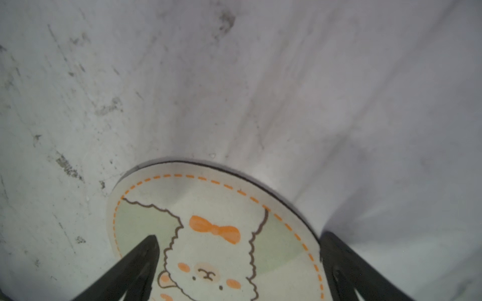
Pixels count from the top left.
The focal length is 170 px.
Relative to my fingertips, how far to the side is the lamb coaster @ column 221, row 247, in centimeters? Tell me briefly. Roughly 1.2cm left.
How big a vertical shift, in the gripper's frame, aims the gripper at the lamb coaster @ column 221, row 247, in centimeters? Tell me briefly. Looks like 1.9cm down.
